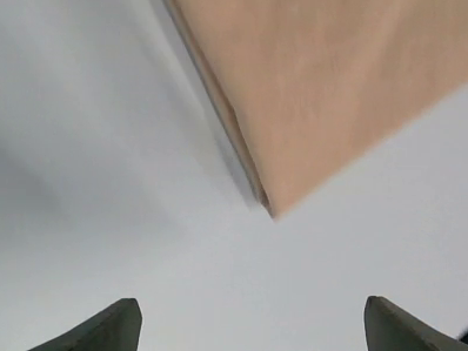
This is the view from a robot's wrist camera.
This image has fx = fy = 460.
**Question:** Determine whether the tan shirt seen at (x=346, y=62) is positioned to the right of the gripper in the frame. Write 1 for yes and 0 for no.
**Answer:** 1

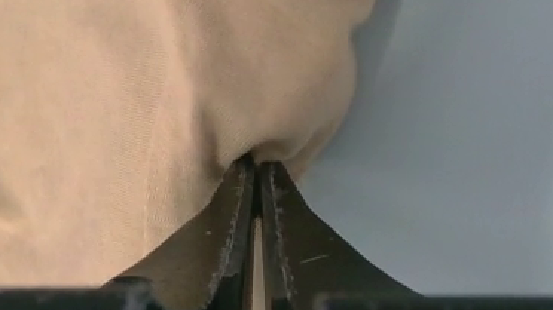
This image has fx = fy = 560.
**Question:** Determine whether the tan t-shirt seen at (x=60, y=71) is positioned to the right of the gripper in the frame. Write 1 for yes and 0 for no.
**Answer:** 0

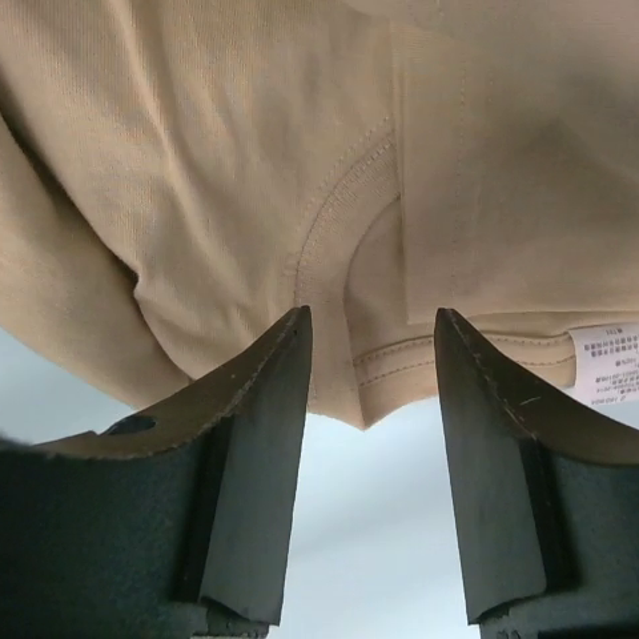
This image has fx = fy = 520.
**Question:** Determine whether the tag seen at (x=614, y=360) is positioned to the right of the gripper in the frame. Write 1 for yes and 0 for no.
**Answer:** 1

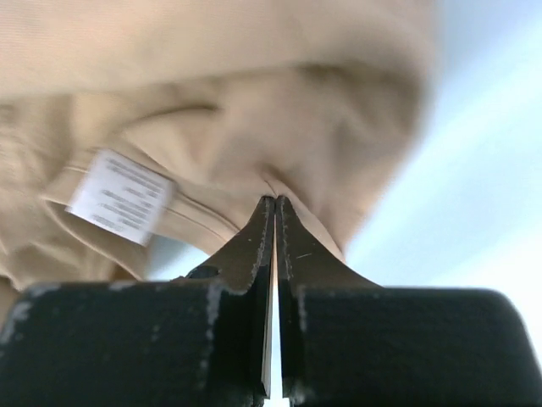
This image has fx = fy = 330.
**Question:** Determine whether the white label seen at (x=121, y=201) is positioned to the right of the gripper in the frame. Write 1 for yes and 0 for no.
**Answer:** 0

